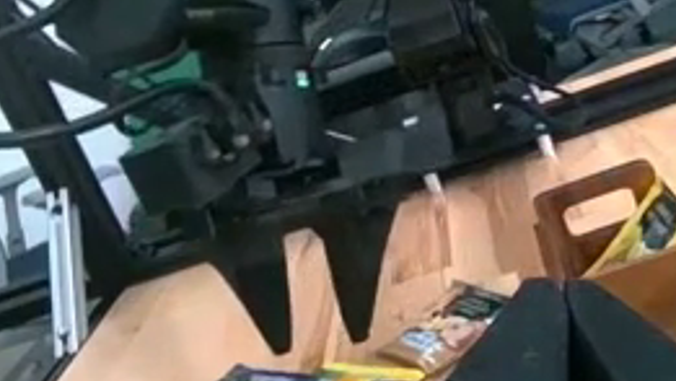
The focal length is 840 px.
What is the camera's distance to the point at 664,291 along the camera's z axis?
1.245 ft

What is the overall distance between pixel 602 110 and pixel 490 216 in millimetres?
182

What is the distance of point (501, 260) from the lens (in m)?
0.565

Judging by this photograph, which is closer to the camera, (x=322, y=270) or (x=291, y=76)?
(x=291, y=76)

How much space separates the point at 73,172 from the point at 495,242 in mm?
404

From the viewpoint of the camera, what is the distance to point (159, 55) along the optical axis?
0.380 m

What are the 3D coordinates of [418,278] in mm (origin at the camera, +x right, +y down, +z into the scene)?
(58, 62, 593)

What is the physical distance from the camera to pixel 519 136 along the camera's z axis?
75.1 cm

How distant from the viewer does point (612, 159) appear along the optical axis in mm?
652

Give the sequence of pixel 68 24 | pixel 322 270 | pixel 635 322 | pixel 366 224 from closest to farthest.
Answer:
pixel 635 322 < pixel 68 24 < pixel 366 224 < pixel 322 270

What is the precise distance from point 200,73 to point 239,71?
0.019 metres

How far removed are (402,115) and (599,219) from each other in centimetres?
34.3

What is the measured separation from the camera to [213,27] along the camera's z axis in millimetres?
394

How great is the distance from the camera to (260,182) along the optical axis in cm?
43.6

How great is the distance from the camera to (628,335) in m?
0.083

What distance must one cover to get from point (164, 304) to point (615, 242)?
1.470 ft

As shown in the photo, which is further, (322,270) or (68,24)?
(322,270)

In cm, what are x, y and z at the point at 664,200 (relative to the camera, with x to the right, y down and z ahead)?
(16.9, 0.6, 41.4)

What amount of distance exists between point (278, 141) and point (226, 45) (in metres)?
0.052

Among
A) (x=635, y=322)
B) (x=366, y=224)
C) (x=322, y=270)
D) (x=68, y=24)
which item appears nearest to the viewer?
(x=635, y=322)

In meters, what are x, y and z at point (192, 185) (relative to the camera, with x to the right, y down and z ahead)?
(-0.062, -0.003, 0.392)

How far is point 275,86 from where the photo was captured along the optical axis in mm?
429
